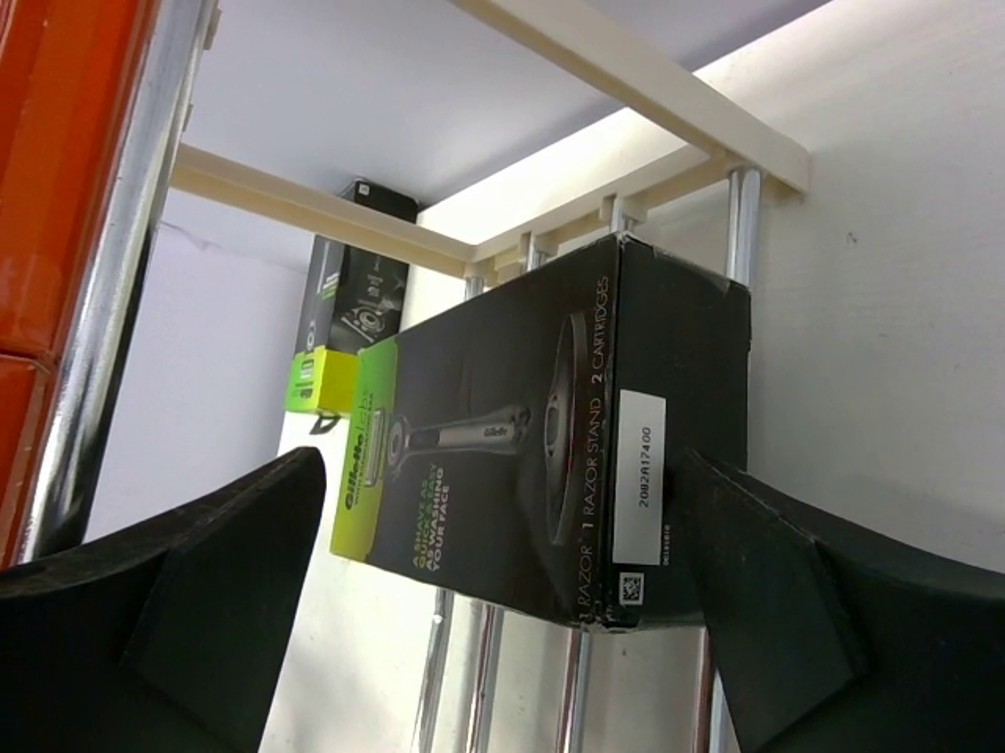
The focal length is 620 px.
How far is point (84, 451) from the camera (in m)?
0.10
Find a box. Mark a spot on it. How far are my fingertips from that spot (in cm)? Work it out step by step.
Where the fingertips would meet: at (487, 452), depth ≈ 14.9 cm
Box: at (525, 422), depth ≈ 17.3 cm
Ahead = object depth − fingertip depth = 17.3 − 14.9 = 2.4 cm
Right of the fingertips ≈ 1.0 cm
Down from the fingertips ≈ -0.5 cm
Straight-line distance = √(ahead² + right² + down²) = √(2.4² + 1.0² + (-0.5)²) = 2.6 cm
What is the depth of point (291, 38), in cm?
30.4
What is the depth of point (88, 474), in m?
0.10
